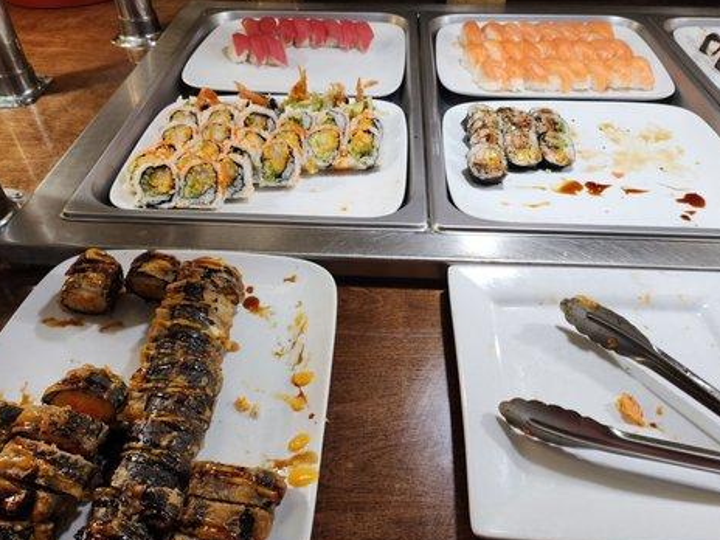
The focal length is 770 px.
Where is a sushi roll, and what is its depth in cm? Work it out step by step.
Position in the image: (89, 393)
Endpoints: (45, 390), (124, 394)
Apparent span = √((124 - 45)² + (394 - 390)²) = 79 px
Real span ≈ 5.2 cm
Distance = focal length × real span / apparent span = 770 × 5.2 / 79 = 50.7 cm
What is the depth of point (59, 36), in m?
1.046
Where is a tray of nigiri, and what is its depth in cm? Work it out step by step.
Position in the image: (548, 58)
Endpoints: (436, 51), (663, 67)
Apparent span = √((663 - 436)² + (67 - 51)²) = 228 px
Real span ≈ 26.9 cm
Distance = focal length × real span / apparent span = 770 × 26.9 / 228 = 90.8 cm
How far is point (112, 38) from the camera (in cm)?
103.5
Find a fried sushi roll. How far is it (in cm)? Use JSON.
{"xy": [44, 467], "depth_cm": 46.0}
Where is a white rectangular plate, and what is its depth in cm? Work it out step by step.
Position in the image: (311, 186)
Endpoints: (112, 183), (404, 177)
Apparent span = √((404 - 112)² + (183 - 177)²) = 292 px
Real span ≈ 27.7 cm
Distance = focal length × real span / apparent span = 770 × 27.7 / 292 = 73.0 cm
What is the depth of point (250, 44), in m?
0.929
